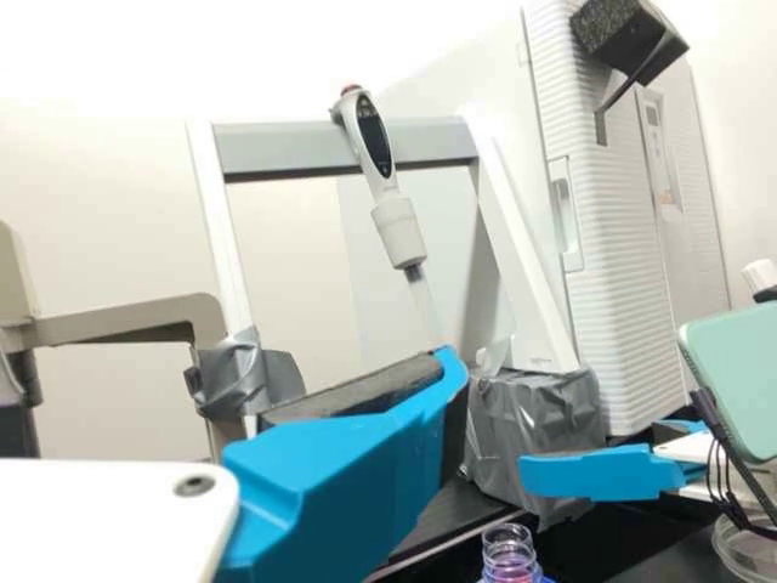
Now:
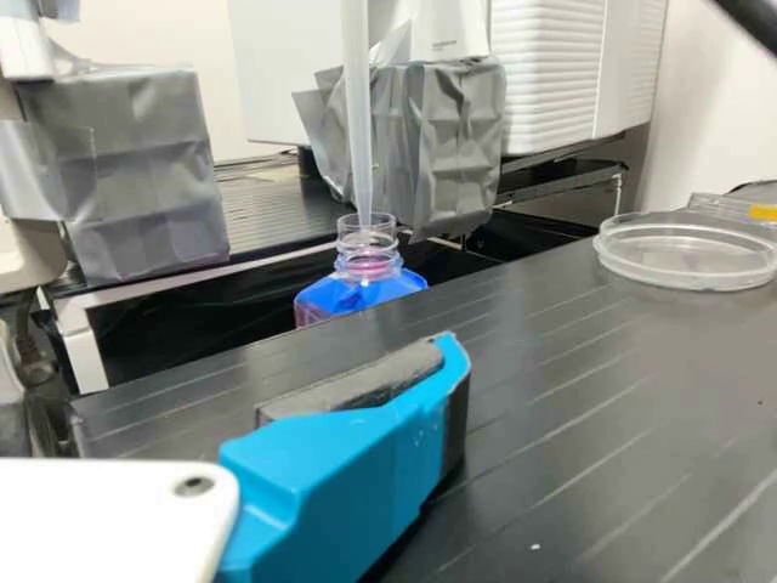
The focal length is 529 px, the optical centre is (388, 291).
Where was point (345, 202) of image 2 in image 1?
[469, 480]
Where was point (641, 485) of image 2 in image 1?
out of view
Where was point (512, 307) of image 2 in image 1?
out of view
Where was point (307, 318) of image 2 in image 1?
out of view
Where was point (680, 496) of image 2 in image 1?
out of view
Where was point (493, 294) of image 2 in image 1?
out of view
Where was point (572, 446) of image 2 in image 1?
out of view
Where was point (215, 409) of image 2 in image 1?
out of view
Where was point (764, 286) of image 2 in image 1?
out of view
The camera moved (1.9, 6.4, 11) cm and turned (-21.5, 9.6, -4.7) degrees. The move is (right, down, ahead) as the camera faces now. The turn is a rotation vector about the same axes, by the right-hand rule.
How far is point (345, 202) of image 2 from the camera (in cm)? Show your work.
In image 1: (469, 480)
Lens distortion: small
Corrected for the turn = (469, 480) rotated by (21.5, -9.6, 4.7) degrees = (370, 275)
Parallax in y = 275 - 202 = 73 px
Pixels from centre = 275 - 291 = -16 px
Depth = (focal length · move down - pixels from centre · move ahead) / parallax = (529 · 6.4 - (-16) · 11) / 73 = (3385.6 - (-176)) / 73 = 3561.6 / 73 = 48.8 cm
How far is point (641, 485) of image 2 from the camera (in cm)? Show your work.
In image 1: out of view, so can't triangulate
Estimated depth ≈ 14.7 cm
